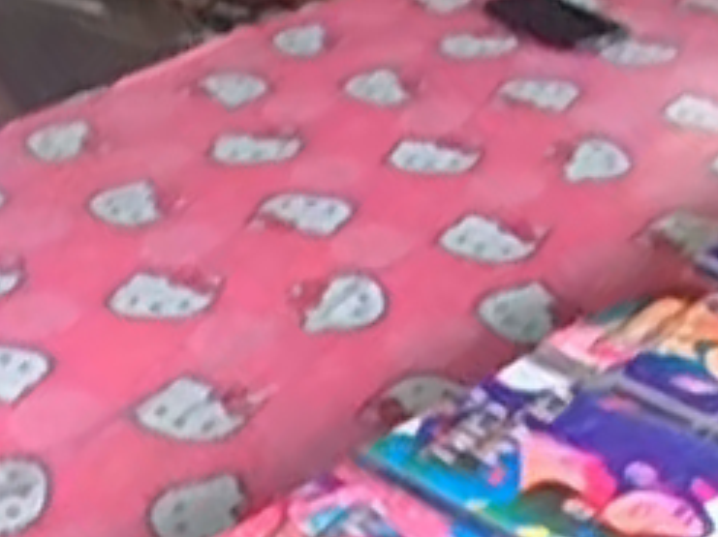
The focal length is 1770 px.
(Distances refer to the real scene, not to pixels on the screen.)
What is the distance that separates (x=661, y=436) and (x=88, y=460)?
14.67 inches

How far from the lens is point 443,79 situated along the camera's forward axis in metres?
1.773

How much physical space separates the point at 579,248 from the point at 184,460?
43.9 centimetres

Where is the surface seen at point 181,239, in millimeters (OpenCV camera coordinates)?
(-145, -24, 1443)

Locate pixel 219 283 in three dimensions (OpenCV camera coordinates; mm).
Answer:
(-109, 11, 1374)

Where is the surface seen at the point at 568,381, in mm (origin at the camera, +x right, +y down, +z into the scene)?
(131, 71, 1124)

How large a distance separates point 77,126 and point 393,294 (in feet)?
1.477

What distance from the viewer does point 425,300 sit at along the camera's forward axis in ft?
4.425

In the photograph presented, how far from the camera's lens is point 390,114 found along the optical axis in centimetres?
171.7

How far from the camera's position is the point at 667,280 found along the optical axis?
136.0cm

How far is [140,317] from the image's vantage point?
1.335m

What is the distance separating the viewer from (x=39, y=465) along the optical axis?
1.147 meters

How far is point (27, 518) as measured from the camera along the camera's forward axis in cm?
110.4

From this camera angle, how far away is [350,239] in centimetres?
144.5

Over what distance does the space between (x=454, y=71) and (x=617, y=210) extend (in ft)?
1.068

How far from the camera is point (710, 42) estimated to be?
187.7 centimetres
